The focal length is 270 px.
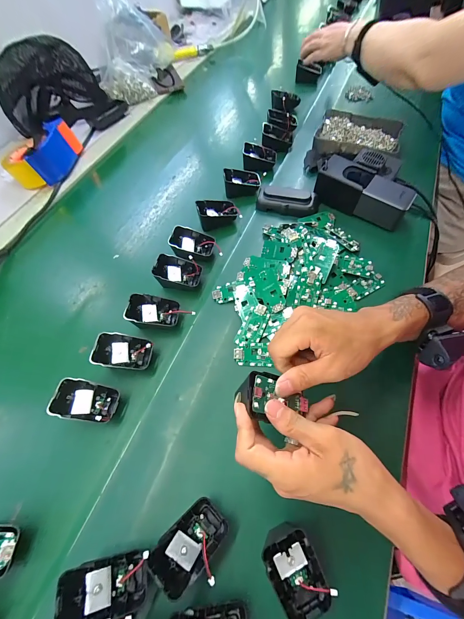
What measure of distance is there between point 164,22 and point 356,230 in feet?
3.149

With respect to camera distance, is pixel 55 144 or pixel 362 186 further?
pixel 55 144

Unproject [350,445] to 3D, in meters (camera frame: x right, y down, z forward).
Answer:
(0.097, 0.110, 0.206)

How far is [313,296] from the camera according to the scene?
14.77 inches

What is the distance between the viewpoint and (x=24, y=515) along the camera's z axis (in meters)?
0.318

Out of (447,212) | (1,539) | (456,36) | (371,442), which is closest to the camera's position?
(1,539)

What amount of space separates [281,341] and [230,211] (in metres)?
0.319

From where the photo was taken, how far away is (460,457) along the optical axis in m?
0.300

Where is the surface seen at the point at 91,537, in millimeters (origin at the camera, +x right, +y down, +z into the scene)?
(-141, 235, 281)

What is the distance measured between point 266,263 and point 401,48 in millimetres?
525

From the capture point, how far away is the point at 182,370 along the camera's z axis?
1.161 feet

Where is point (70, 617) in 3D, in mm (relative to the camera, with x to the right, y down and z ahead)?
(-131, 255, 225)

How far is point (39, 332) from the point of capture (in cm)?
53.4

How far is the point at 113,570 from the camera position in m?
0.253

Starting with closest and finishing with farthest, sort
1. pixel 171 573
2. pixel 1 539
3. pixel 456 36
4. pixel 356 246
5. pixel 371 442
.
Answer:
pixel 171 573 < pixel 1 539 < pixel 371 442 < pixel 356 246 < pixel 456 36

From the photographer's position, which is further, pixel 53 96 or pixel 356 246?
pixel 53 96

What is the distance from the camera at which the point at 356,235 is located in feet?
1.470

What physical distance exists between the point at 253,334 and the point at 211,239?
18.5 cm

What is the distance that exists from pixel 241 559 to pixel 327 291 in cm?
32.6

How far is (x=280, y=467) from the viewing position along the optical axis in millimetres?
199

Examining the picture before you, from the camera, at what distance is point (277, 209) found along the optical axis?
0.483m

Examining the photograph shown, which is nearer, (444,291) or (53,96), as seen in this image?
(444,291)

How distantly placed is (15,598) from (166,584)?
0.562ft
